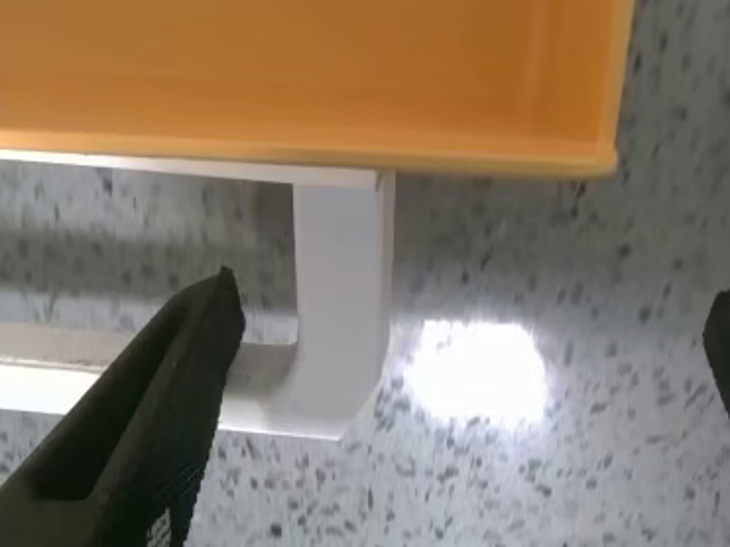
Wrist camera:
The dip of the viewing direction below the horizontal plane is 69°.
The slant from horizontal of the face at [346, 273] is 6°.
